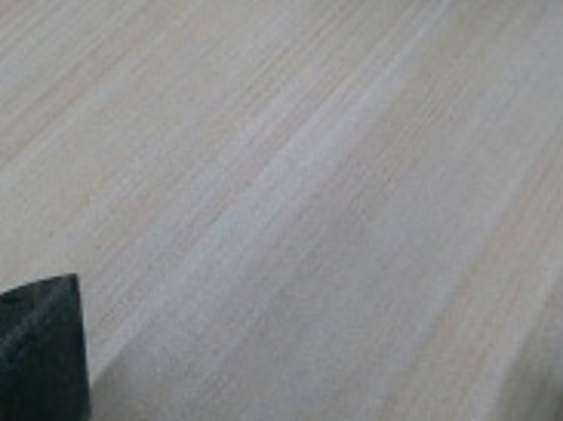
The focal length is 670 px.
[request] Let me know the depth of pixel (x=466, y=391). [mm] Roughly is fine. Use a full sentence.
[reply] The distance from the camera to pixel (x=466, y=391) is 104 mm.
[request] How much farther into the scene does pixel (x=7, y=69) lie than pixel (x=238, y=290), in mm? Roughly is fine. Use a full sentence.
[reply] The depth offset of pixel (x=7, y=69) relative to pixel (x=238, y=290) is 28 mm.
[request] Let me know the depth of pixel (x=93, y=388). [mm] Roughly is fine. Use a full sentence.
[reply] Pixel (x=93, y=388) sits 105 mm from the camera.
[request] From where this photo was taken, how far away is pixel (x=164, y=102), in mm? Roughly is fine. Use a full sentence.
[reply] The distance between the lens and pixel (x=164, y=102) is 137 mm.
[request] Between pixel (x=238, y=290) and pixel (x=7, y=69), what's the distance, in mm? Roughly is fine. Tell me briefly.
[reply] Straight-line distance, pixel (x=238, y=290) to pixel (x=7, y=69): 71 mm.
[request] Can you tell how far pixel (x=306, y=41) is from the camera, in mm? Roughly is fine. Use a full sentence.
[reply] Pixel (x=306, y=41) appears at a camera distance of 146 mm.
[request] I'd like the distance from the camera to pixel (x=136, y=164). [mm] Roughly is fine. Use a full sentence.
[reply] Along the camera's viewing axis, pixel (x=136, y=164) is 128 mm out.
